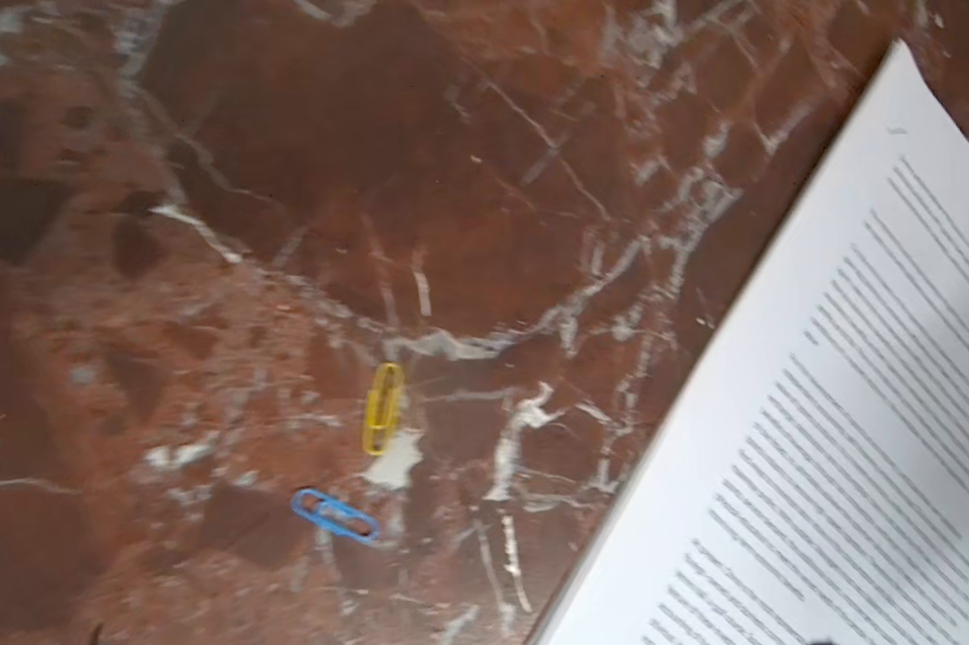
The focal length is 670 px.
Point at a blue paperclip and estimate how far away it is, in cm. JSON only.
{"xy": [317, 507], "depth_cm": 21.0}
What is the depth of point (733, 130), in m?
0.278
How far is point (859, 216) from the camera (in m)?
0.297
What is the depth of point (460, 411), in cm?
22.9
